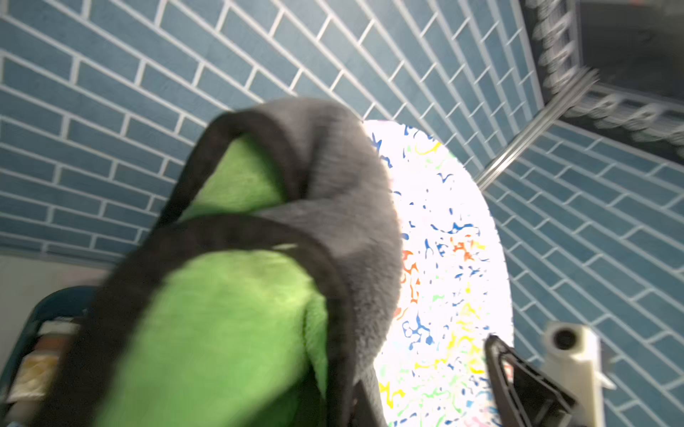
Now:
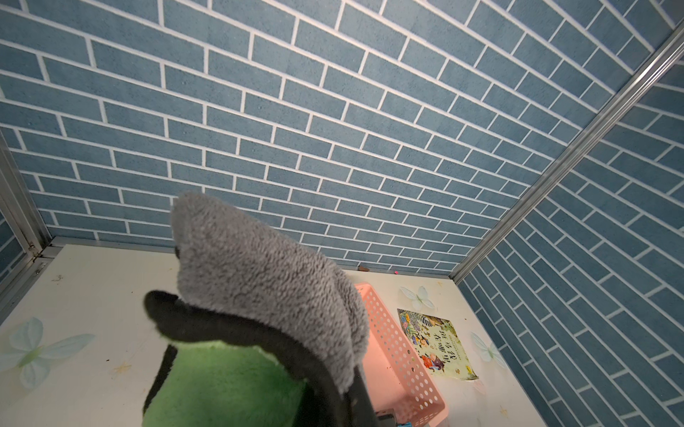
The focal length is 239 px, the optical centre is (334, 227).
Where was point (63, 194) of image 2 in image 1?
out of view
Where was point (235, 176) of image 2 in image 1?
[112, 163]
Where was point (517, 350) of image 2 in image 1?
hidden
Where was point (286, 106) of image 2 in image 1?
[196, 98]
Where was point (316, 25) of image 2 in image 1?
[244, 25]
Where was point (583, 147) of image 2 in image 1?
hidden
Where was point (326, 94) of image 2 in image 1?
[247, 99]
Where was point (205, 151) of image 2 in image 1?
[66, 121]
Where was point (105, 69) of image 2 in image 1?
out of view
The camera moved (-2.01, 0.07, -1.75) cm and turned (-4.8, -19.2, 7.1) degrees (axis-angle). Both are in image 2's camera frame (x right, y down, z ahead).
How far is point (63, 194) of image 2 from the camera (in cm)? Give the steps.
Match in image 1: out of view, so can't triangulate
Estimated depth ≈ 43.1 cm
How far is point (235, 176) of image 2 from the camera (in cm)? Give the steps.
Match in image 1: (112, 163)
Lens distortion: small
With the camera's turn undone = (112, 163) rotated by (4.8, 19.2, -7.1) degrees = (221, 175)
Parallax in x = 221 − 235 = -14 px
Pixels from centre = 221 − 334 = -113 px
Depth = (focal length × move right − pixels from centre × move ahead) / parallax = (239 × (-2.01) − (-113) × (-1.75)) / (-14) = (-480.39 − 197.75) / (-14) = -678.14 / (-14) = 48.4 cm
